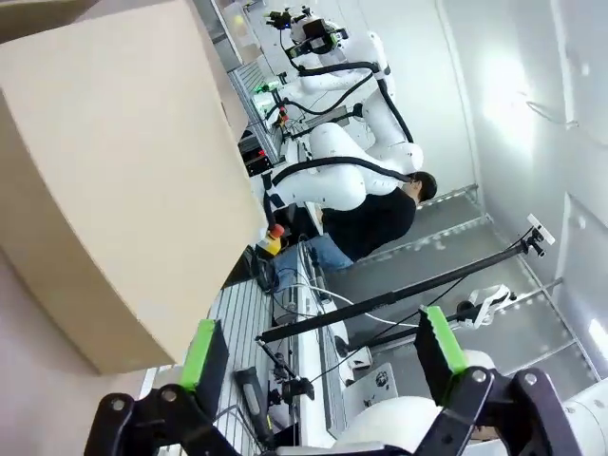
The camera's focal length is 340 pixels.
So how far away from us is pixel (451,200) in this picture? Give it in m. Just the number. 3.92
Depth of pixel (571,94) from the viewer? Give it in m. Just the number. 1.77
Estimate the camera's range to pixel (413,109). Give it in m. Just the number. 3.35
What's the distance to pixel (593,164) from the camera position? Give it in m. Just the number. 1.81
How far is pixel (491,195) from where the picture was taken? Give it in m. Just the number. 3.55
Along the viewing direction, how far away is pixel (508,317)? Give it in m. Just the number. 2.86
